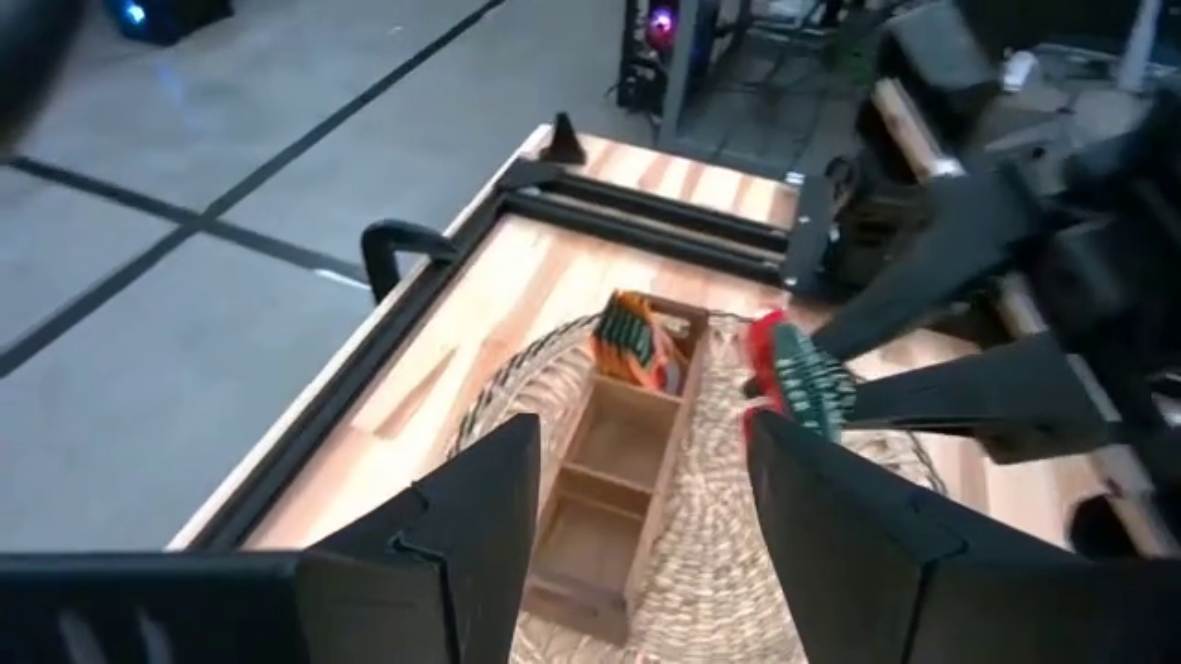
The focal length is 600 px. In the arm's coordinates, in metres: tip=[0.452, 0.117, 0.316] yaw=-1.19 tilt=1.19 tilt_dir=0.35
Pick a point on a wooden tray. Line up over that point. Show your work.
Wooden tray: pixel (619, 460)
Spot straight below the gripper: below the image
Gap right in the image: about 0.025 m
Gap up in the image: about 0.202 m
Image right, in the arm's axes = (cos(yaw), sin(yaw)) = (cos(-1.19), sin(-1.19)) = (0.372, -0.928)
Image up, in the arm's axes = (-sin(yaw), cos(yaw)) = (0.928, 0.372)
Move = gap right * image right + gap up * image up = 0.025 * (0.372, -0.928) + 0.202 * (0.928, 0.372) = (0.197, 0.052) m
Target = tip + move = (0.452, 0.117) + (0.197, 0.052) = (0.649, 0.169) m
Distance to move = sqrt(0.197^2 + 0.052^2) = 0.204 m
Lined up before the move (within 0.02 m)? 0.204 >= 0.02, so no
